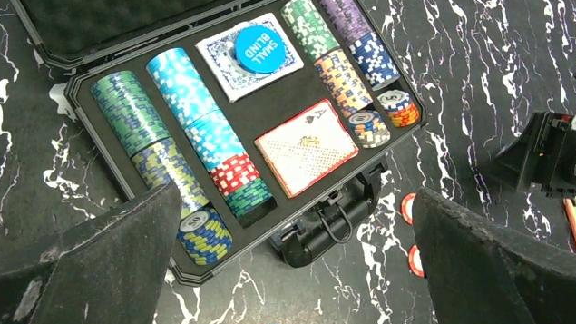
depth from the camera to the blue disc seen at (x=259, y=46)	0.38 m
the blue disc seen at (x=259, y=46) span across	0.05 m
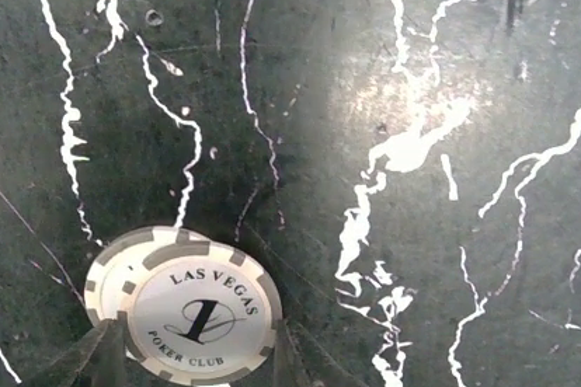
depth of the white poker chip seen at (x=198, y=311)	0.15 m
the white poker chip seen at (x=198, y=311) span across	0.04 m
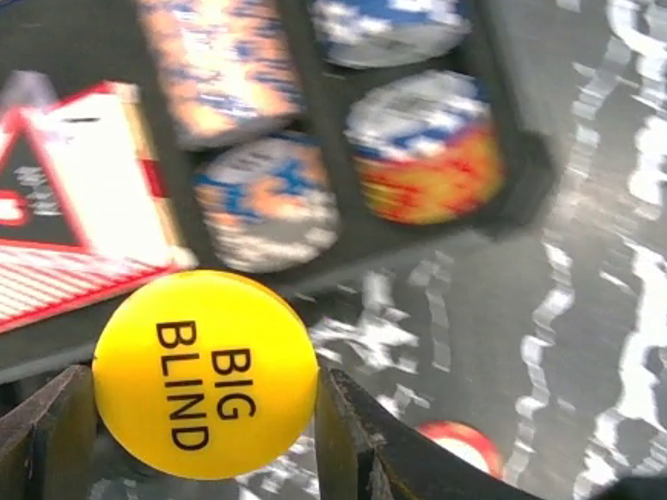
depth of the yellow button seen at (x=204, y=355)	0.14 m
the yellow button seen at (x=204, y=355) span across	0.05 m
